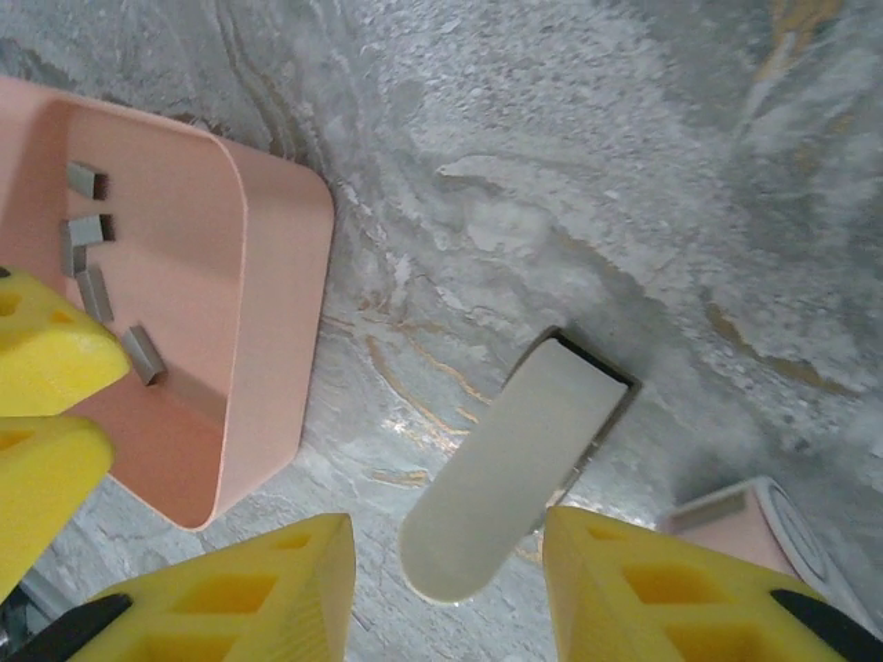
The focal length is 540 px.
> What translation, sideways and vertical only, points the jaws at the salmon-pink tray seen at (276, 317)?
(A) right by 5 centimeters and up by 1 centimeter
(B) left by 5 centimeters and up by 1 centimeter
(B)
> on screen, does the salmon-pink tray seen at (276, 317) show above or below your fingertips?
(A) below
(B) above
(B)
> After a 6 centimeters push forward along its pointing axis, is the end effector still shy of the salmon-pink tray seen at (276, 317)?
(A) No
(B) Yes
(B)
